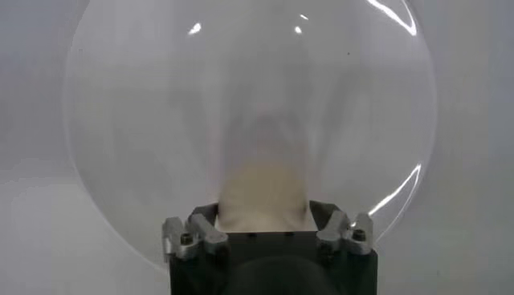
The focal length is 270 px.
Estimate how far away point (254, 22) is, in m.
0.24
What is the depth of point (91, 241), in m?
0.24
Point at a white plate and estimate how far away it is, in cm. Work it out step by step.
Pixel: (181, 66)
Edge pixels: (67, 131), (434, 131)
Span in the image = 434 - 67 = 367 px
True span ≈ 33.5 cm
Distance = focal length × true span / span in the image = 270 × 33.5 / 367 = 24.6 cm
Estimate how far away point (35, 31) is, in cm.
23.5
